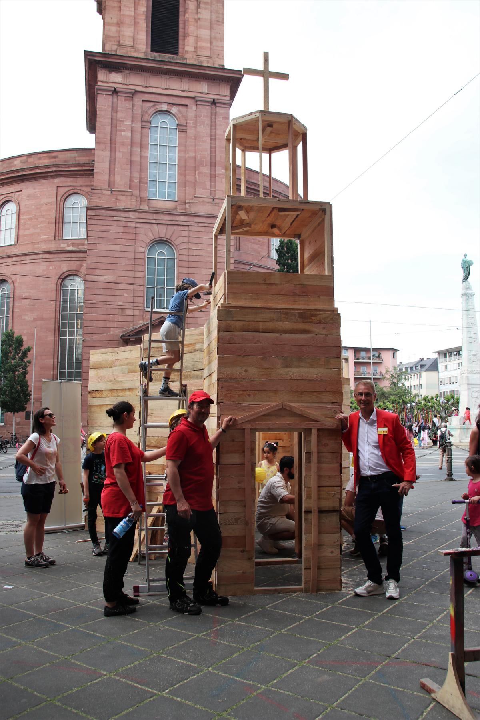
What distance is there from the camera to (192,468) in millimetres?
5258

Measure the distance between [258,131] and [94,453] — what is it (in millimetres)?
4780

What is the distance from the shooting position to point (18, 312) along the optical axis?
1577 inches

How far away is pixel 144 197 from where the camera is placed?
31.8 metres

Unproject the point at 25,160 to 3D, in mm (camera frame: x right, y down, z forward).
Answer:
(-14969, -13883, 39719)

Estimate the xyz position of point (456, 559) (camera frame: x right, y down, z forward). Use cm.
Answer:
(135, 124, 355)

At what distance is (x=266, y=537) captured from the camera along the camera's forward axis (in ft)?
25.3

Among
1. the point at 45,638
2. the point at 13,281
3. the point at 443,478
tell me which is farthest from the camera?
the point at 13,281

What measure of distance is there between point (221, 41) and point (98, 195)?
40.6 ft

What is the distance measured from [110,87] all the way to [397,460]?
31678mm

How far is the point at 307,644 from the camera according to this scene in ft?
14.3

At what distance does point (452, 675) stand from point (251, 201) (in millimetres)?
4885

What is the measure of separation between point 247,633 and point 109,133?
31.3 m

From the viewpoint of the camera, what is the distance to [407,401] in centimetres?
7112

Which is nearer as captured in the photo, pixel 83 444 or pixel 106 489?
pixel 106 489

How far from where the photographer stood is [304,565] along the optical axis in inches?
227

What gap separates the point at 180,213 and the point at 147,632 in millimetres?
29213

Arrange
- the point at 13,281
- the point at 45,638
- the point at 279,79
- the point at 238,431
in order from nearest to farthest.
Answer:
the point at 45,638, the point at 238,431, the point at 279,79, the point at 13,281

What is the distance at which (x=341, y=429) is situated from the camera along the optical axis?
601 cm

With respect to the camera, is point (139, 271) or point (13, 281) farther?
point (13, 281)

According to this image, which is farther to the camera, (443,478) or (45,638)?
(443,478)

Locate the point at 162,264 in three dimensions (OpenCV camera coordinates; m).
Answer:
(-4.36, -5.35, 31.98)

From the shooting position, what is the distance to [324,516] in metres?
5.89
